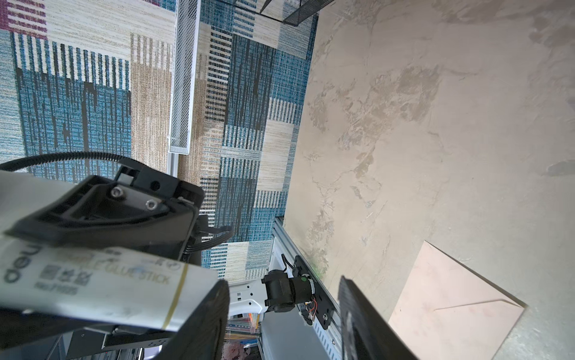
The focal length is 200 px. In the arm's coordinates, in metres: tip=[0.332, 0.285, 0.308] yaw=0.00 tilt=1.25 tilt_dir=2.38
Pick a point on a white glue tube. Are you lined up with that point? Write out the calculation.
White glue tube: pixel (114, 285)
Where the gripper would land if it went straight down: (529, 258)
Gap right in the picture ~ -0.014 m
Gap up in the picture ~ 0.007 m, ignoring height (the point only appears below the landing spot because of the viewpoint)
Picture right, in the arm's axes = (cos(yaw), sin(yaw)) = (cos(0.00), sin(0.00)) = (1.000, 0.000)
Picture up, in the arm's axes = (-sin(yaw), cos(yaw)) = (0.000, 1.000)
Move = gap right * picture right + gap up * picture up = -0.014 * (1.000, 0.000) + 0.007 * (0.000, 1.000) = (-0.014, 0.007) m
Target = tip + move = (0.332, 0.285) + (-0.014, 0.007) = (0.318, 0.292) m
Length of the move = sqrt((-0.014)**2 + 0.007**2) = 0.016 m
Lined up (within 0.02 m)? 0.016 < 0.02, so yes
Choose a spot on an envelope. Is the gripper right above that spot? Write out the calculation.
Envelope: pixel (454, 318)
Where the gripper would land if it went straight down: (529, 258)
Gap right in the picture ~ -0.084 m
Gap up in the picture ~ -0.079 m
Picture right, in the arm's axes = (cos(yaw), sin(yaw)) = (cos(0.00), sin(0.00)) = (1.000, 0.000)
Picture up, in the arm's axes = (-sin(yaw), cos(yaw)) = (0.000, 1.000)
Move = gap right * picture right + gap up * picture up = -0.084 * (1.000, 0.000) + (-0.079) * (0.000, 1.000) = (-0.084, -0.079) m
Target = tip + move = (0.332, 0.285) + (-0.084, -0.079) = (0.248, 0.206) m
Length of the move = sqrt((-0.084)**2 + (-0.079)**2) = 0.115 m
Lined up (within 0.02 m)? 0.115 >= 0.02, so no
